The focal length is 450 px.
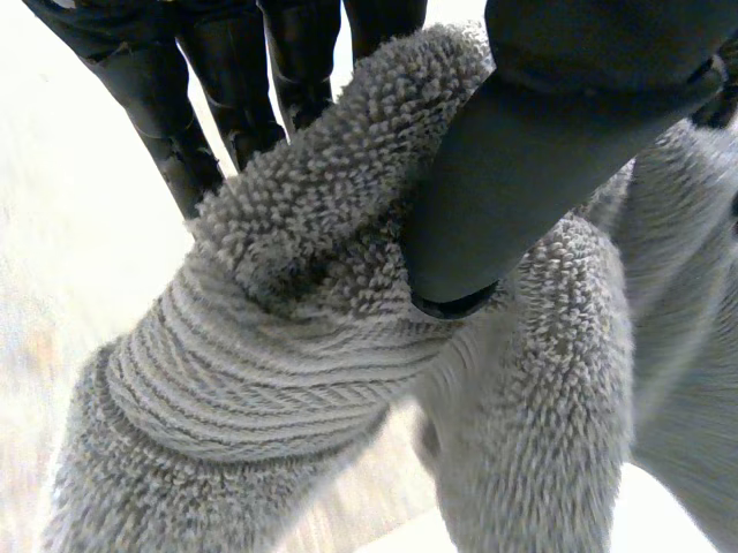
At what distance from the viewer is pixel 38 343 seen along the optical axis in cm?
55.1

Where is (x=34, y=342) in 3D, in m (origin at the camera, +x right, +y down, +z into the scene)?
(-0.412, 0.077, 0.550)

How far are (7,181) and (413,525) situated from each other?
2.350ft

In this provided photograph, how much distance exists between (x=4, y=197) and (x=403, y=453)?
2.119 feet

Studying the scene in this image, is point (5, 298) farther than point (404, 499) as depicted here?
No

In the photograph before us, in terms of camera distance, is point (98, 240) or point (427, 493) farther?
point (427, 493)

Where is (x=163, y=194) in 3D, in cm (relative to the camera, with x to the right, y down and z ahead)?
(-29.0, -12.1, 63.1)

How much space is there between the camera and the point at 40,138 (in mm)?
587

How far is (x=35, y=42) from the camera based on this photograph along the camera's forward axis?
1.976 ft

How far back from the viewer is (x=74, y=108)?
1.993 ft

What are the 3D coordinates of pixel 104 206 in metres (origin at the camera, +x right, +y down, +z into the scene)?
(-0.356, -0.099, 0.603)

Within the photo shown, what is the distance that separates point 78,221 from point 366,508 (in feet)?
1.851

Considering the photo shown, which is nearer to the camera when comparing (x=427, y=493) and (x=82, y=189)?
(x=82, y=189)

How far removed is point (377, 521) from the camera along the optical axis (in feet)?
2.186

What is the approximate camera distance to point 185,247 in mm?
630

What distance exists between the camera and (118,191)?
0.612 metres

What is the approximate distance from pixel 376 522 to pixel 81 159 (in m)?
0.658

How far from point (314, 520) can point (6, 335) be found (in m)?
0.461

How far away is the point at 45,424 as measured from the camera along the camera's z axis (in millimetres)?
541

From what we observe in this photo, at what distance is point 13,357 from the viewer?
54.0 centimetres

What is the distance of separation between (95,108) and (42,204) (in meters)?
0.151
